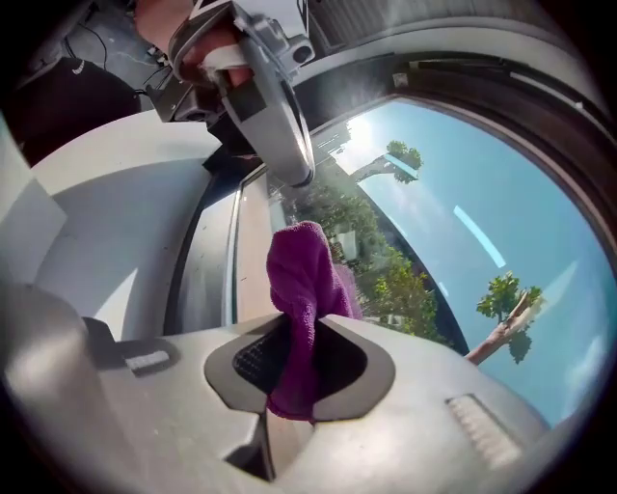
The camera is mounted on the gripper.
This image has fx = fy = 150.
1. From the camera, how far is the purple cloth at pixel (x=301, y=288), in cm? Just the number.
9.8
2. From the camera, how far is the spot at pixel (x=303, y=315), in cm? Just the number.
9.0
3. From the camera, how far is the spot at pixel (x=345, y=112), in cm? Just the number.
32.7
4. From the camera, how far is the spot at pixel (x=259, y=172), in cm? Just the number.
41.0
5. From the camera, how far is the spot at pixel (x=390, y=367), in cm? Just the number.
4.3
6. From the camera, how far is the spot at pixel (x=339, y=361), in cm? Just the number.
7.2
